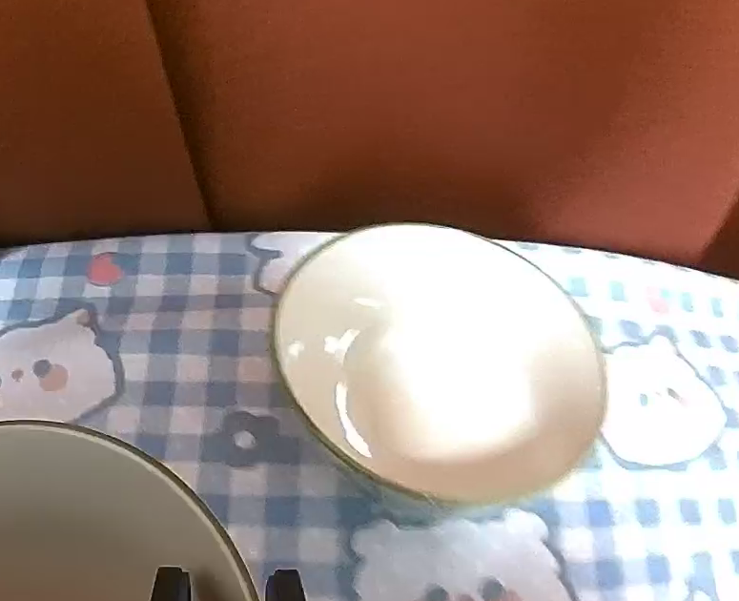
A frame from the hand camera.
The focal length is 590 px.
point (611, 467) depth (from camera) (cm) = 26.3
depth excess of point (17, 240) over point (404, 270) (cm) = 6.4
point (131, 274) z distance from camera (cm) = 30.3
lens-to-point (372, 93) distance (cm) = 28.0
